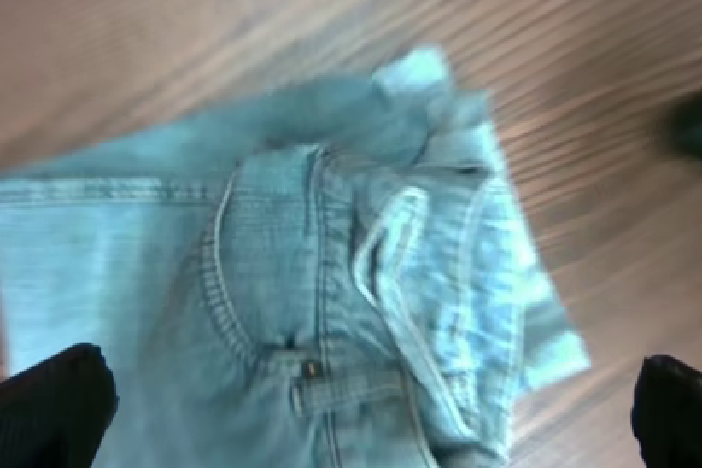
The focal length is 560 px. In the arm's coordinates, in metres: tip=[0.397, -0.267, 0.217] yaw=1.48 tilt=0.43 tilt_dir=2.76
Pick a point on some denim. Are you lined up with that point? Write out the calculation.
Denim: at (275, 245)
Going straight down, the gripper lands at: (322, 227)
Error right in the picture ≈ -0.024 m
Error up in the picture ≈ -0.010 m
Picture right, in the arm's axes = (cos(yaw), sin(yaw)) = (cos(1.48), sin(1.48)) = (0.091, 0.996)
Picture up, in the arm's axes = (-sin(yaw), cos(yaw)) = (-0.996, 0.091)
Move = error right × picture right + error up × picture up = -0.024 × (0.091, 0.996) + (-0.010) × (-0.996, 0.091) = (0.008, -0.025) m
Goal = tip + move = (0.397, -0.267) + (0.008, -0.025) = (0.405, -0.292) m
Length of the move = √(0.008² + (-0.025)²) = 0.026 m
Lined up (within 0.02 m)? 0.026 ≥ 0.02, so no
